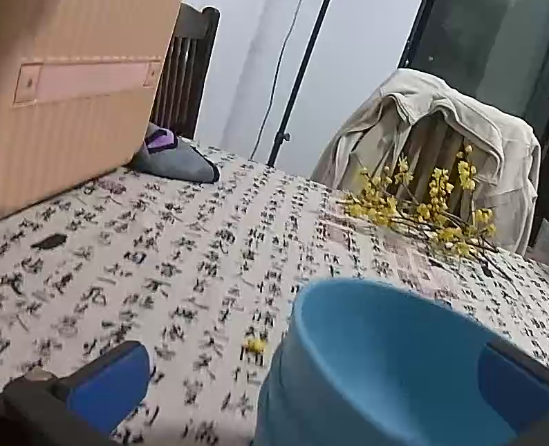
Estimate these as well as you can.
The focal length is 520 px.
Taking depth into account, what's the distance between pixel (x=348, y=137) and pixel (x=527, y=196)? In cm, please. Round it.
Roughly 56 cm.
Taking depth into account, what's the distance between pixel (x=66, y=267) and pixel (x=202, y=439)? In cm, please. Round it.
Roughly 19 cm.
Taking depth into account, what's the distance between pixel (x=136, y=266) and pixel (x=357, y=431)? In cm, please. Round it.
Roughly 31 cm.
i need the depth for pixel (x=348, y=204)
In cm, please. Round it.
78 cm.
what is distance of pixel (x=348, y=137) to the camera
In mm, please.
1401 mm from the camera.
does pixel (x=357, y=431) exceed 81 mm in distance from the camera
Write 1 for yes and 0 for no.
1
